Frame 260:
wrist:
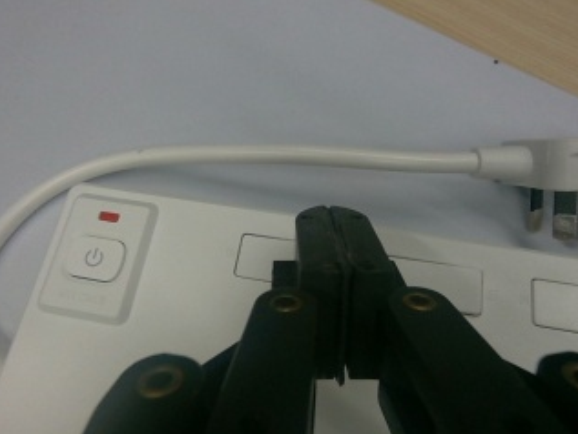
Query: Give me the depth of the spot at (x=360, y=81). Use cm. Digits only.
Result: 17.4
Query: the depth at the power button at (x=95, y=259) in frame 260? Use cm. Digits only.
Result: 12.3
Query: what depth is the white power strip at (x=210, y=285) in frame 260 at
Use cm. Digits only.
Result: 12.1
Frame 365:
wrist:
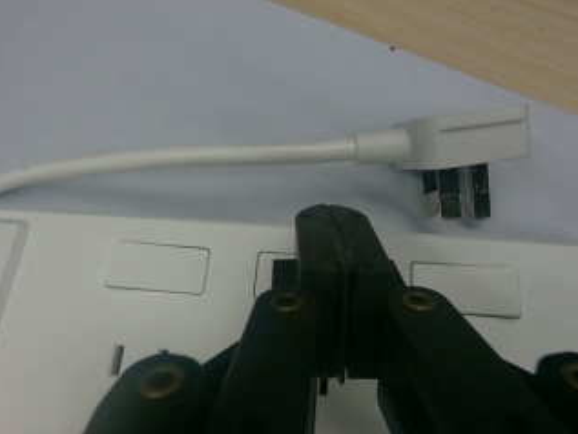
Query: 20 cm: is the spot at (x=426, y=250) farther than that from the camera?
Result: Nope.
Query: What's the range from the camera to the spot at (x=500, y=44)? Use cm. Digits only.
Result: 19.9
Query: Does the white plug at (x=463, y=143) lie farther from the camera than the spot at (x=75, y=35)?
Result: Nope.
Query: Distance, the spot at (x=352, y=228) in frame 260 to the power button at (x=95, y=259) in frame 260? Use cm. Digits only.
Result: 8.2
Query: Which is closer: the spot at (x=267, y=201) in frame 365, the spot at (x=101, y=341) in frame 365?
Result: spot at (x=101, y=341) in frame 365
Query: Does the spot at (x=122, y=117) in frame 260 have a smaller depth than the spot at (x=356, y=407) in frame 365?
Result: Nope.
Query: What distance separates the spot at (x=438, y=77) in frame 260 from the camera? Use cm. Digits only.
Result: 17.3
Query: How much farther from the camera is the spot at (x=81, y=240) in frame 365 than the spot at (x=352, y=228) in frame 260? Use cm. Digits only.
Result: 3.2
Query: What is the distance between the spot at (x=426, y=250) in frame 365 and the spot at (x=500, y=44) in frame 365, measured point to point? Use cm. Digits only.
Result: 14.6
